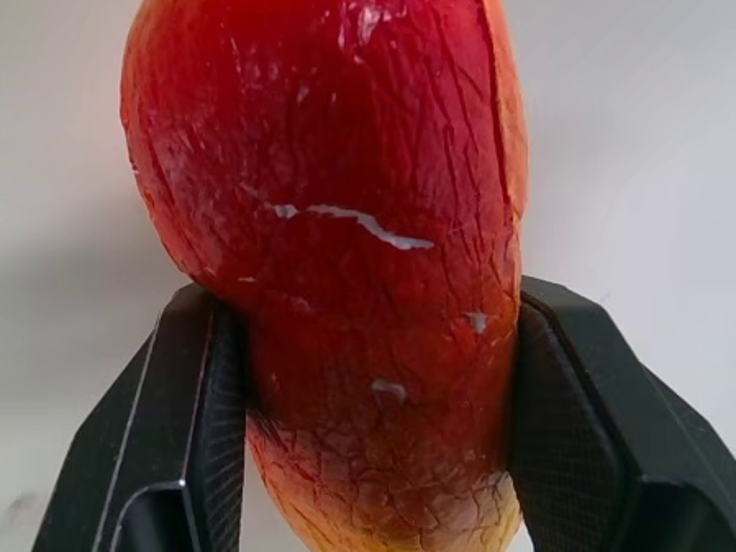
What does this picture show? A red and yellow-orange object with a shiny, wrinkled surface, resembling a mango, is held between two black gripper fingers against a pale background.
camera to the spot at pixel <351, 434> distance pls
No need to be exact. 8 cm
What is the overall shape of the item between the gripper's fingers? Elongated and rounded
